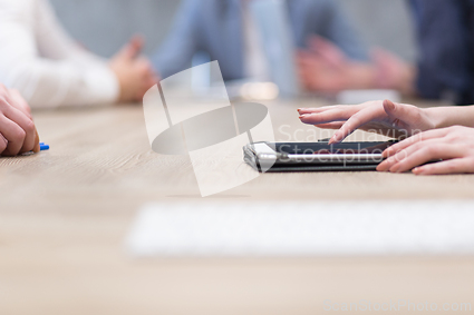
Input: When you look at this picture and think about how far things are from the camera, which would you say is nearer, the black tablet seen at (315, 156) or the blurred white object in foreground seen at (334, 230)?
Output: the blurred white object in foreground
